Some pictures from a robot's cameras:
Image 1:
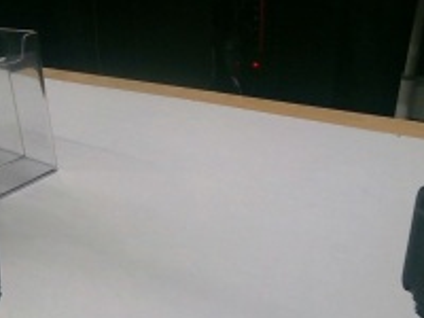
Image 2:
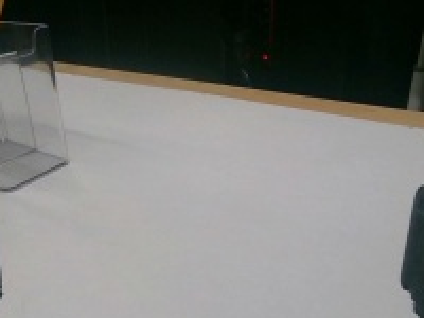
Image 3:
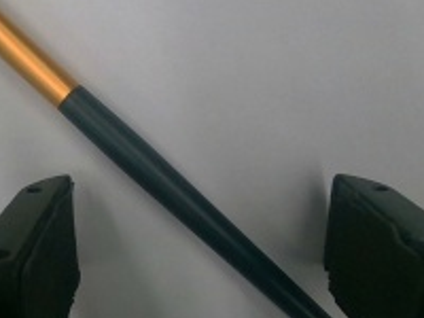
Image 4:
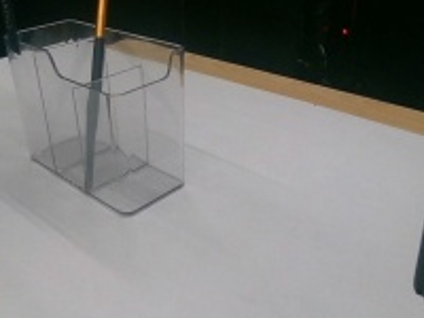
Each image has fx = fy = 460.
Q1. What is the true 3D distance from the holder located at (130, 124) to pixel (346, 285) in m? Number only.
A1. 0.15

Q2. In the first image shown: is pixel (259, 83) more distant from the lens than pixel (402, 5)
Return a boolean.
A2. true

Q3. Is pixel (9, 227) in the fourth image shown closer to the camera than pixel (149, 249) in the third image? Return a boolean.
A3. false

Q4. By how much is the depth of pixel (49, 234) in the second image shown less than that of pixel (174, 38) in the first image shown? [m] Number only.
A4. 1.40

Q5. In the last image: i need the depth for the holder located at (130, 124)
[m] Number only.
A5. 0.28

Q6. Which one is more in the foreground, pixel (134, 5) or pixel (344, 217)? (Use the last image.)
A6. pixel (344, 217)

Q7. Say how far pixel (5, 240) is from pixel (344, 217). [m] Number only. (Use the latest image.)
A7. 0.22

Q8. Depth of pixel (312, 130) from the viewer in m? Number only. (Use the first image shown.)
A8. 0.41

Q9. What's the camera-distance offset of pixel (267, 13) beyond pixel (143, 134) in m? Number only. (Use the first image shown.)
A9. 1.66

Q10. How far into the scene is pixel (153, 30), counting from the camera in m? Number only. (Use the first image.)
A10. 1.63

